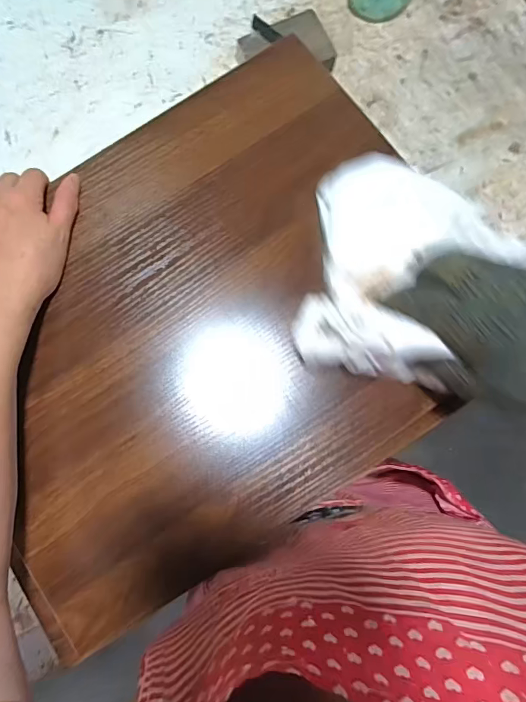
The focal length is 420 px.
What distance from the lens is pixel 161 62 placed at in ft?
1.705

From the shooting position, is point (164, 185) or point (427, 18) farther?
point (427, 18)

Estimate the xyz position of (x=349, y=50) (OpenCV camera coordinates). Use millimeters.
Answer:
(98, -364, 557)

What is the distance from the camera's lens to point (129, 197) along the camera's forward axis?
13.49 inches

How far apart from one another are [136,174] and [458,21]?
19.16 inches

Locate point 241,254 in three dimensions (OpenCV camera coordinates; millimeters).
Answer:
(-22, -76, 346)

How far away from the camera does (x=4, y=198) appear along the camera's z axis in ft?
0.971

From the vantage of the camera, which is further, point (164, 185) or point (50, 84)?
point (50, 84)

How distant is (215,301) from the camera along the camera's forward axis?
0.335 m

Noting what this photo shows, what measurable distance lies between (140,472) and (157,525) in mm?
41

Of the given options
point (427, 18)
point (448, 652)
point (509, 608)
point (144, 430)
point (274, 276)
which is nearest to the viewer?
point (448, 652)

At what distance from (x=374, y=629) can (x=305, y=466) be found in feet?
0.463

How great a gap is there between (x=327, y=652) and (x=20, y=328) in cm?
26.2

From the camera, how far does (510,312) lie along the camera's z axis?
0.276m

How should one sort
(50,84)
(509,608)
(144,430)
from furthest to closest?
(50,84) > (144,430) > (509,608)

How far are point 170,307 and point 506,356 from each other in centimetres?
22.9

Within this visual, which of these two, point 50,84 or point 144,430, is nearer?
point 144,430

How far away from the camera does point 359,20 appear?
22.30 inches

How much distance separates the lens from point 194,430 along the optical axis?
31.0 cm

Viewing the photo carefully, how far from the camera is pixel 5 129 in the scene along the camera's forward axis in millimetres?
480

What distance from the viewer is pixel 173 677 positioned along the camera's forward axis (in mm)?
186

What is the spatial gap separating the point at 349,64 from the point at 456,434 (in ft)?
3.815

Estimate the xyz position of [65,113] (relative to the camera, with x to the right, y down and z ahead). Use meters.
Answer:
(-0.244, -0.285, 0.494)
